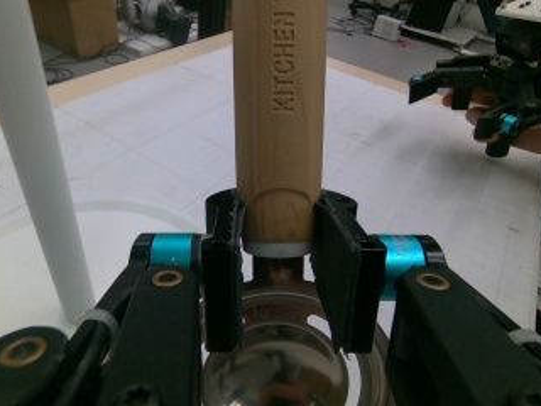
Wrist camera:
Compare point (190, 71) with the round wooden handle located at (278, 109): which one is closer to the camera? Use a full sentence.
Weighing point (190, 71) against the round wooden handle located at (278, 109) for camera distance, the nearer is the round wooden handle located at (278, 109).
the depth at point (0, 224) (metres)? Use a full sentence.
Point (0, 224) has a depth from the camera of 0.253 m.
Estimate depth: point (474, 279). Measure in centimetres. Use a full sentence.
The camera is separated from point (474, 279) by 31.2 cm.
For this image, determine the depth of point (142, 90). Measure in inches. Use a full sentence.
The estimated depth of point (142, 90) from the camera is 18.6 in.
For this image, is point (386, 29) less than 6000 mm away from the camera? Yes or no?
yes
